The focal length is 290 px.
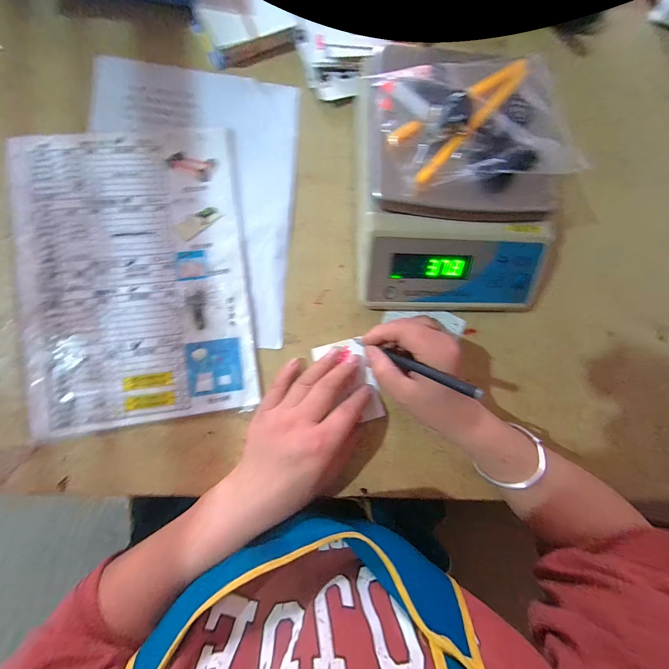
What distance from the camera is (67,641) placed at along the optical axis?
0.221 meters

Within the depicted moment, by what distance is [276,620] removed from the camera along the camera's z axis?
0.207 meters

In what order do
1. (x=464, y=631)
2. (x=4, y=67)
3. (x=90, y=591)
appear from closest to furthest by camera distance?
(x=464, y=631) < (x=90, y=591) < (x=4, y=67)

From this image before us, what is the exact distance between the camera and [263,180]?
12.21 inches

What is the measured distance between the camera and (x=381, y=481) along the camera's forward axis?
1.016 feet

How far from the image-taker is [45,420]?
269mm

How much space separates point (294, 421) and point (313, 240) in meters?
0.191

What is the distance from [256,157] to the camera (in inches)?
12.20

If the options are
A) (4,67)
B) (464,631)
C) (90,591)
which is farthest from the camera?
(4,67)

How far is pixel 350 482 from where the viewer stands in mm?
305

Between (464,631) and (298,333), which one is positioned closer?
(464,631)

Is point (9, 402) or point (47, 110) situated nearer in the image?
point (9, 402)

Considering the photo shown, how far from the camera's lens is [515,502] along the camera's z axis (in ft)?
0.964

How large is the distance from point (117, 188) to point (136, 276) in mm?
93

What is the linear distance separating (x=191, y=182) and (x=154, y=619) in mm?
397

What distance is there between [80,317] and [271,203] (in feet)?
0.723

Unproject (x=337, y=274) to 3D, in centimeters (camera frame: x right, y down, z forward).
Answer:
(0.3, -6.6, 31.6)

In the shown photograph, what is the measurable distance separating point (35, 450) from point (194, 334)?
17.9 centimetres

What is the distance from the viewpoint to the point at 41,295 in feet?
0.915

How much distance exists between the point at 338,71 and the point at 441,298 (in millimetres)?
281

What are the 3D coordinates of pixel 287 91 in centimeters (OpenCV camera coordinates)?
(-5.2, -27.2, 32.2)

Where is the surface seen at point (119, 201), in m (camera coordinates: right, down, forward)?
(-0.219, -0.135, 0.293)
